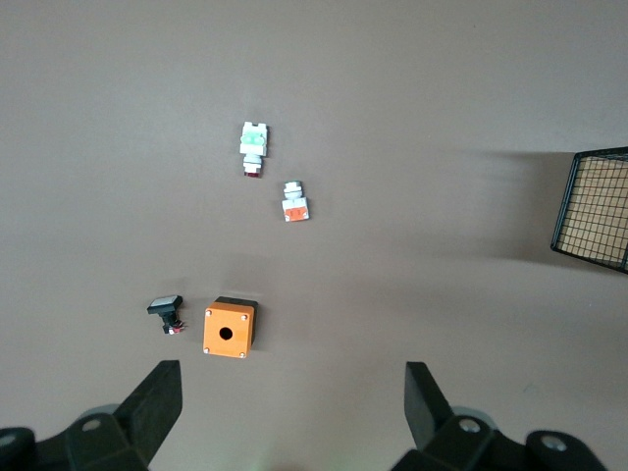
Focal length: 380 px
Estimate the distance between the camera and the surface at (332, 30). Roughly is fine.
581 mm.

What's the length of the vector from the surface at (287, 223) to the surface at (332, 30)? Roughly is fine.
307 mm.

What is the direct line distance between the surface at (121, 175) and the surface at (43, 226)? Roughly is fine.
171 mm.

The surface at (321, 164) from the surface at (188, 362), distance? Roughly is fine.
424 mm.

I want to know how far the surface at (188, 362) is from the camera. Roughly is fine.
684 mm.

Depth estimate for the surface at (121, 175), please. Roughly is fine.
635 mm.

